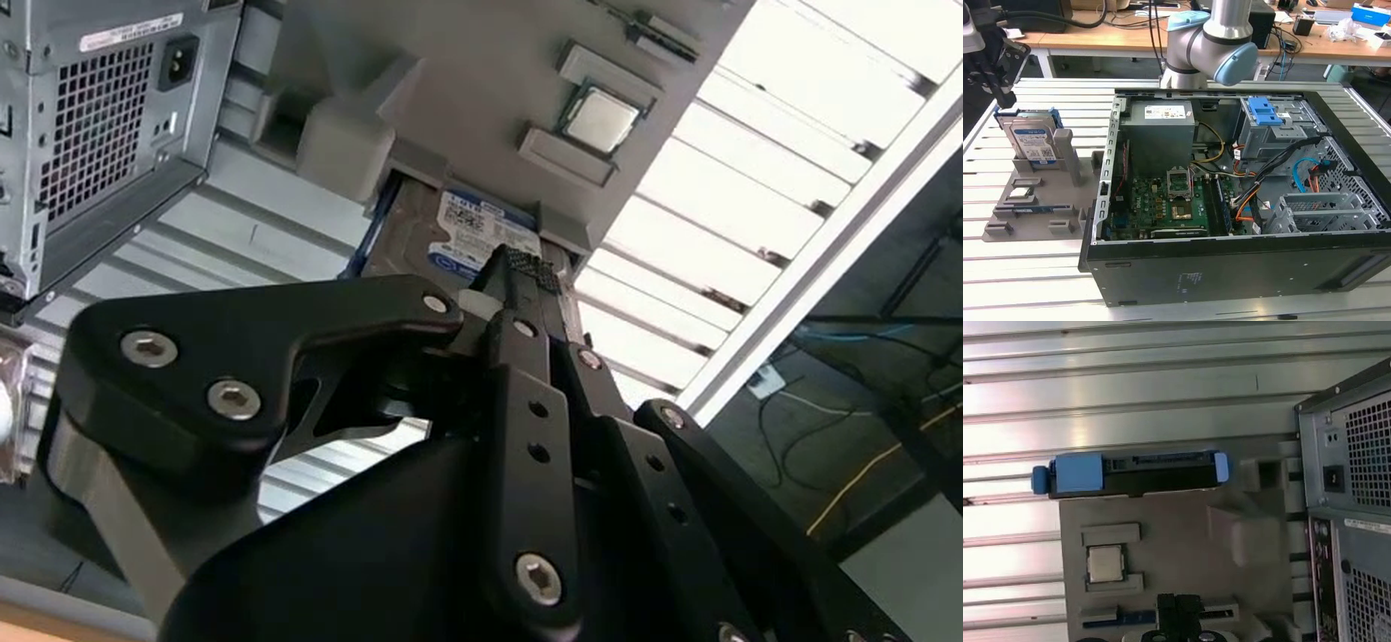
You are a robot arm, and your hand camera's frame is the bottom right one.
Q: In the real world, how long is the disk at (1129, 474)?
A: I'd put the disk at (1129, 474) at 11 cm.
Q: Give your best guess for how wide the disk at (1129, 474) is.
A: 2 cm
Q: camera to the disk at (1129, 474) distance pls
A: Approximately 22 cm.
